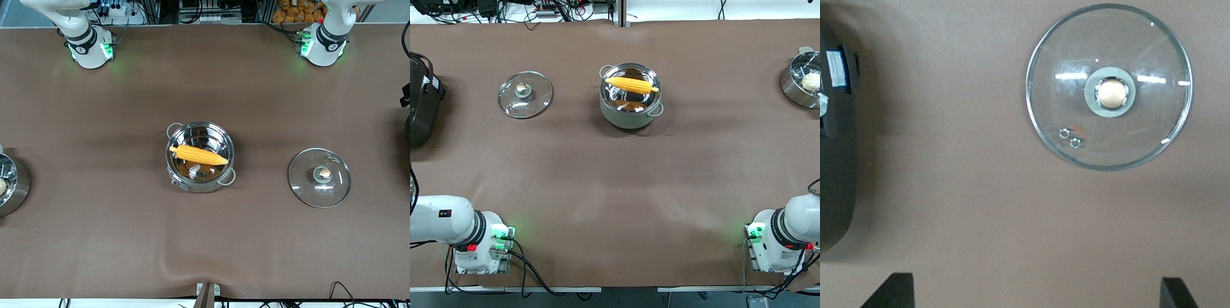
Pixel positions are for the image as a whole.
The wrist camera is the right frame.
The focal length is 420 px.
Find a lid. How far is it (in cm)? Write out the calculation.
Pixel: (1109, 87)
Edges: (1109, 4), (1109, 170)
Size in the image = 170 - 4 = 166 px
True size ≈ 24.1 cm
Distance = focal length × true size / size in the image = 420 × 24.1 / 166 = 61.0 cm
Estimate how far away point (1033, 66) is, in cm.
61.0
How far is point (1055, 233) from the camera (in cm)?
65.7
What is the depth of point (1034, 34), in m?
0.602
